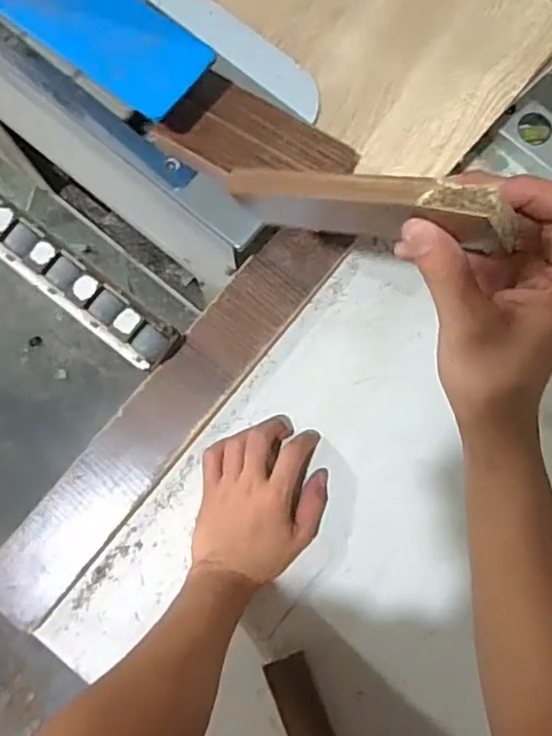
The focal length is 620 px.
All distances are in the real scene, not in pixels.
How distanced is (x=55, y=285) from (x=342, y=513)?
332 mm

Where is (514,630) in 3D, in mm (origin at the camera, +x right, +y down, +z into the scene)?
(141, 155, 366)

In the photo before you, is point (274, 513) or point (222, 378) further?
point (222, 378)

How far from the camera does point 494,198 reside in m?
0.27

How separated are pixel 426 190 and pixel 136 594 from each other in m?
0.45

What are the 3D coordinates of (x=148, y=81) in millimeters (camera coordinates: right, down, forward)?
(-104, -234, 499)

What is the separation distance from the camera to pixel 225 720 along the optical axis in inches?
21.71

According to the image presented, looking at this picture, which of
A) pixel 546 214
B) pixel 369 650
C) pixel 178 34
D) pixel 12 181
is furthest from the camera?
pixel 12 181

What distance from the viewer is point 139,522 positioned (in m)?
0.57

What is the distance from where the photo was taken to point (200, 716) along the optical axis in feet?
1.28

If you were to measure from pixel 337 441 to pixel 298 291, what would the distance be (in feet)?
0.49

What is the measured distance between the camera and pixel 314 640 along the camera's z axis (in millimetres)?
562

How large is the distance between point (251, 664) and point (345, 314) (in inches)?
13.13

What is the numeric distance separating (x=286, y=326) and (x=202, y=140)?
0.610ft

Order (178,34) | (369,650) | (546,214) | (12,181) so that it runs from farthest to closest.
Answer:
(12,181) > (369,650) > (178,34) > (546,214)

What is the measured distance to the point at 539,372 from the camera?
12.49 inches

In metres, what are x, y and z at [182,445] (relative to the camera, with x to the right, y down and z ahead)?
(-0.087, 0.071, 0.576)

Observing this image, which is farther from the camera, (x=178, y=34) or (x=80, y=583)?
(x=80, y=583)

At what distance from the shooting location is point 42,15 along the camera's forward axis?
20.30 inches

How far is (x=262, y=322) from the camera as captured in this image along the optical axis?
1.953ft

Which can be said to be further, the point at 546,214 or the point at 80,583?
the point at 80,583

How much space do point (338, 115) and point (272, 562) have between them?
1.345 feet

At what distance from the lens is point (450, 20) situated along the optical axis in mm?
546
